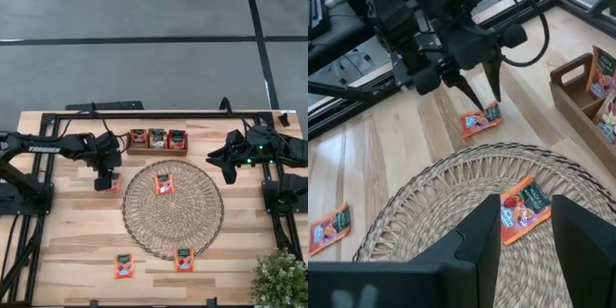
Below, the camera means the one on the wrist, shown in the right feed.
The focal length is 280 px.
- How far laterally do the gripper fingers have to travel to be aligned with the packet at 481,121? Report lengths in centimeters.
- It comes to 4.5 cm left.
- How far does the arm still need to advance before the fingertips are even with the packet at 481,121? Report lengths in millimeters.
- 392 mm from the fingertips.
